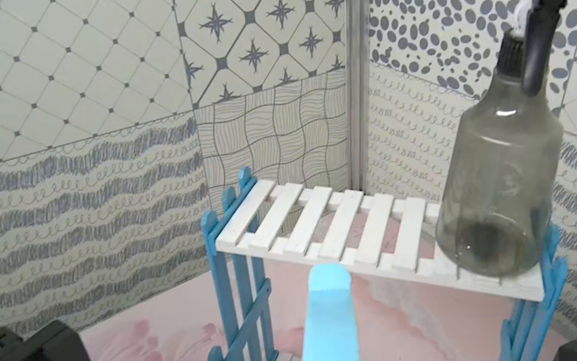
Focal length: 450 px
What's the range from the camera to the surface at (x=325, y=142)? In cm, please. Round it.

It's about 92 centimeters away.

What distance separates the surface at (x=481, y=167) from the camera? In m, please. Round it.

0.30 meters, roughly.

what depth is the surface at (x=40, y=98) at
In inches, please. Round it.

It's roughly 24 inches from the lens.

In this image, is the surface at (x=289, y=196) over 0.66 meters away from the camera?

no

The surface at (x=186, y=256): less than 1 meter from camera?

yes

